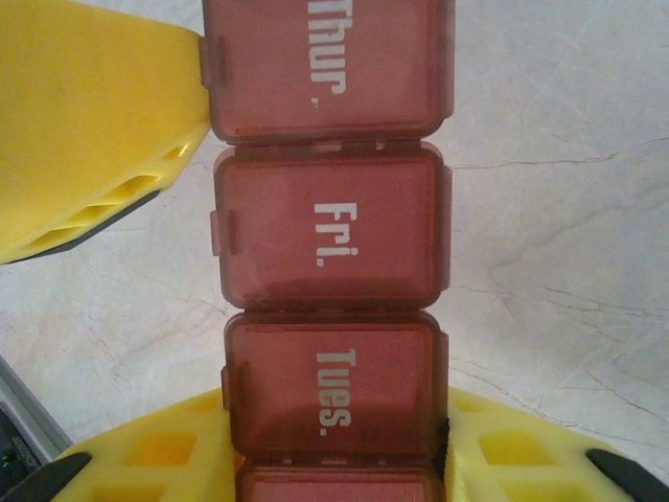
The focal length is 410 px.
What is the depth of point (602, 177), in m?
0.145
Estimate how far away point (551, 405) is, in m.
0.145
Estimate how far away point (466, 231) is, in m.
0.169
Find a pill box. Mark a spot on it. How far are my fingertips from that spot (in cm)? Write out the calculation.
Where the fingertips would meet: pixel (336, 407), depth ≈ 9.3 cm
Pill box: pixel (342, 227), depth ≈ 7.0 cm
Forward = object depth − fingertip depth = 7.0 − 9.3 = -2.3 cm
Right of the fingertips ≈ 0.1 cm
Down from the fingertips ≈ -3.9 cm
Total distance = √(forward² + right² + down²) = √((-2.3)² + 0.1² + (-3.9)²) = 4.5 cm
